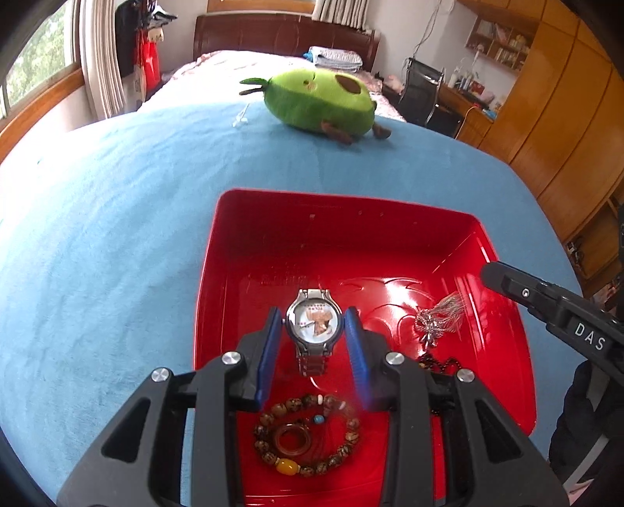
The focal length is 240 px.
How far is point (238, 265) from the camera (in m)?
0.20
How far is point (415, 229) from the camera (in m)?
0.22
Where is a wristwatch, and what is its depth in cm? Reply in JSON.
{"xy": [315, 323], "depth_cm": 11.5}
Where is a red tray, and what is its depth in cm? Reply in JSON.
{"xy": [386, 259], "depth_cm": 24.2}
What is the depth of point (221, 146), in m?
0.30
